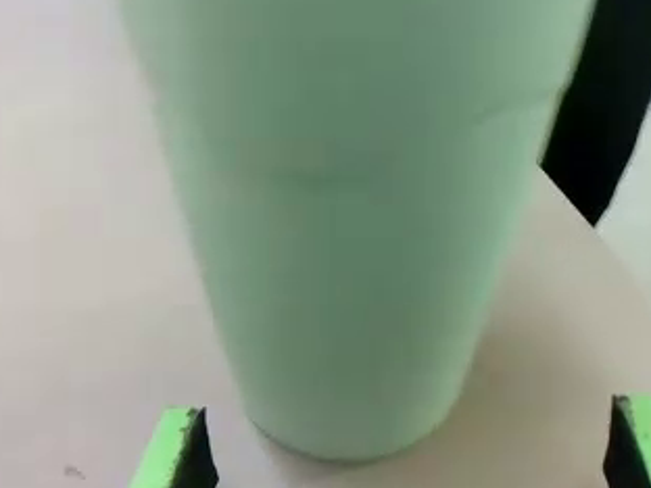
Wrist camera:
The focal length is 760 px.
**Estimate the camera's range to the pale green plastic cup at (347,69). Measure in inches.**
3.5

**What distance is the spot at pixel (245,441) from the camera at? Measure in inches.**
7.6

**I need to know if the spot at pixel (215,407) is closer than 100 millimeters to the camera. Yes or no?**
No

